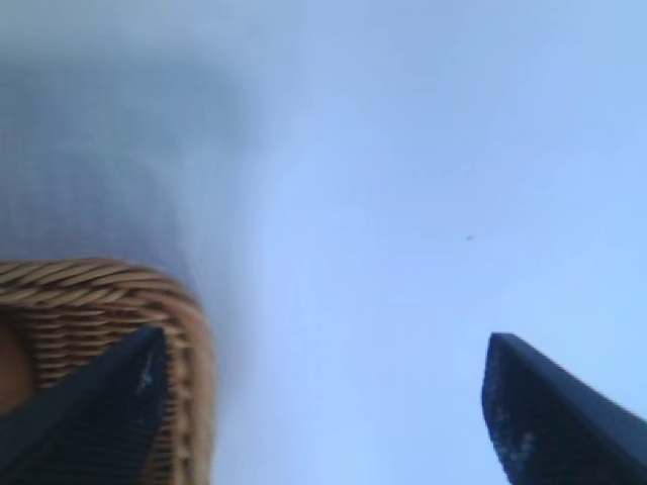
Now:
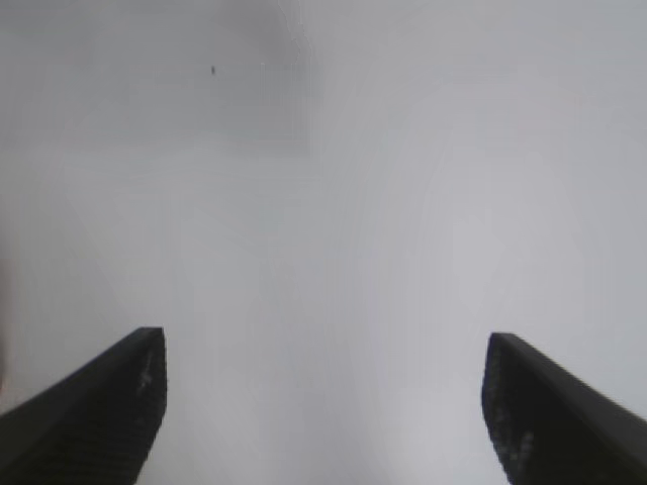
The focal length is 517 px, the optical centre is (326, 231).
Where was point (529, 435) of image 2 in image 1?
on the gripper
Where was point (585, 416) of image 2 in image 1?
on the gripper
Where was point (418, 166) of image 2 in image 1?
[610, 368]
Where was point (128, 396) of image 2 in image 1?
on the gripper
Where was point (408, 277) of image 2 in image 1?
out of view
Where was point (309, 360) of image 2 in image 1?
out of view
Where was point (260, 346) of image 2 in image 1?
out of view
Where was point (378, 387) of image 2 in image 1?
out of view
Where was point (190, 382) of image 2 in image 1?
out of view
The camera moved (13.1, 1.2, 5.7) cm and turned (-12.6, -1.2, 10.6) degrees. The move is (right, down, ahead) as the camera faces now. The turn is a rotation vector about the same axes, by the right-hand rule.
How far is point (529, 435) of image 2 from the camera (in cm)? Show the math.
In image 1: it moves with the camera, so can't triangulate
Estimated depth ≈ 10.0 cm
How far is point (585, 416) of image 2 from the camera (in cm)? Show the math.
In image 1: it moves with the camera, so can't triangulate
Estimated depth ≈ 8.4 cm
